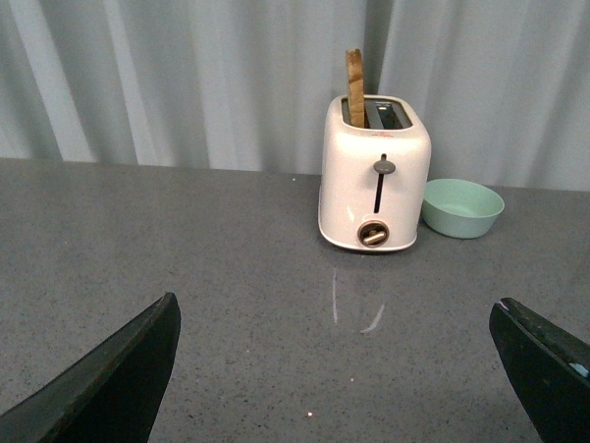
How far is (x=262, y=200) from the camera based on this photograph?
668 mm

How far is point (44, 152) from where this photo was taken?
803 mm

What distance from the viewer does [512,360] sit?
90mm

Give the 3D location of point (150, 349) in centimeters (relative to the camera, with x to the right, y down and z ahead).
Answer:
(-3.1, 2.7, 8.3)

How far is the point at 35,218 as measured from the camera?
60.3 cm

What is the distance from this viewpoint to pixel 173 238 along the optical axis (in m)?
0.562

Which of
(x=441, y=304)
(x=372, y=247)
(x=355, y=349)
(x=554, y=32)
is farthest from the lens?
(x=554, y=32)

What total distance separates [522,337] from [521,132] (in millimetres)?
709

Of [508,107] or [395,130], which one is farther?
[508,107]

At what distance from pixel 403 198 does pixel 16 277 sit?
488mm

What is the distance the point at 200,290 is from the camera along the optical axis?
0.465m

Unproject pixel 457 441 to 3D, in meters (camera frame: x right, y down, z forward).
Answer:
(0.132, 0.178, 0.311)

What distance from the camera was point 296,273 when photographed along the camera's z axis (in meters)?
0.496

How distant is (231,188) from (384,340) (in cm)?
41.3

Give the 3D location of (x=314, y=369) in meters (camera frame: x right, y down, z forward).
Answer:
(0.019, 0.141, 0.370)

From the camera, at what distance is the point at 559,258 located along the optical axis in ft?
1.755

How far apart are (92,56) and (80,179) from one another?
0.719ft

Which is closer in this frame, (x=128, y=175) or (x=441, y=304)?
(x=441, y=304)

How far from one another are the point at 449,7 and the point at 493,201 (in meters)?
0.302

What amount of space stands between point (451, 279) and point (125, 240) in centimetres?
44.6

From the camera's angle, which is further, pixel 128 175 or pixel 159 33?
pixel 128 175

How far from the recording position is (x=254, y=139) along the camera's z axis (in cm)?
72.5

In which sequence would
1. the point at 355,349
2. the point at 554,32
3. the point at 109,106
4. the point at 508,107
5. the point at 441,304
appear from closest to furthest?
the point at 355,349
the point at 441,304
the point at 554,32
the point at 508,107
the point at 109,106
